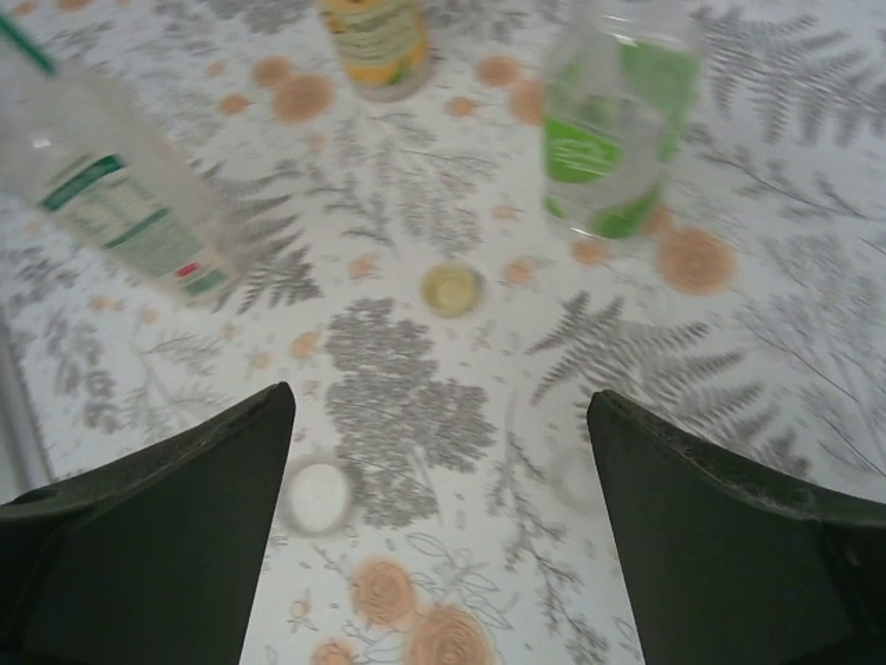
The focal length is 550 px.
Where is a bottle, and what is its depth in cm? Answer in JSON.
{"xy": [623, 68], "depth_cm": 20.1}
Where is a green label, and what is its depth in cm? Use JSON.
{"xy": [579, 155], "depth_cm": 24.0}
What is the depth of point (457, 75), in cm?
38.0
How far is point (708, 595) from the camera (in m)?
0.083
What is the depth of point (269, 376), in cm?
31.8
